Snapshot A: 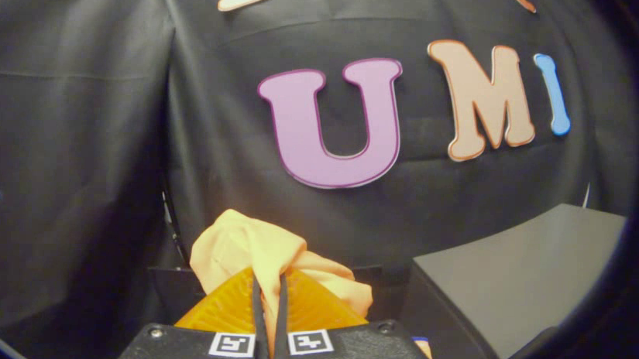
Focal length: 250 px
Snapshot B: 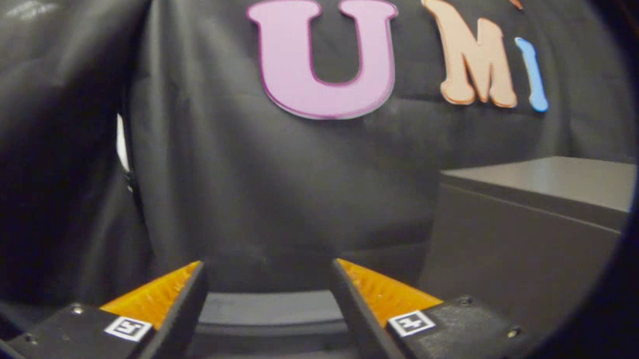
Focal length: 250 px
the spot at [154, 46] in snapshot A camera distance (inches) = 15.9
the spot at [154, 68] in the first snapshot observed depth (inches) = 16.1
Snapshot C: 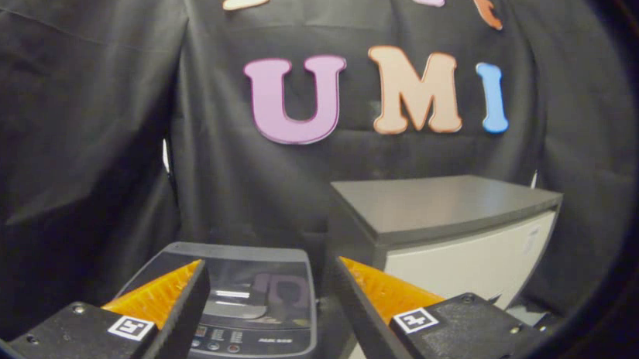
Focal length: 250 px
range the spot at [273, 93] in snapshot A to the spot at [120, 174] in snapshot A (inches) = 14.5
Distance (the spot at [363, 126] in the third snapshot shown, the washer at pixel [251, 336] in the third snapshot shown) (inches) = 22.4
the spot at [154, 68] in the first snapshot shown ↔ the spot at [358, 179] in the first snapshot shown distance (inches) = 20.7
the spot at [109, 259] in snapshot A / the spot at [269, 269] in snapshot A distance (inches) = 15.5
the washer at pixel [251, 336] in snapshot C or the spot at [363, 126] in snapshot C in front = washer at pixel [251, 336] in snapshot C
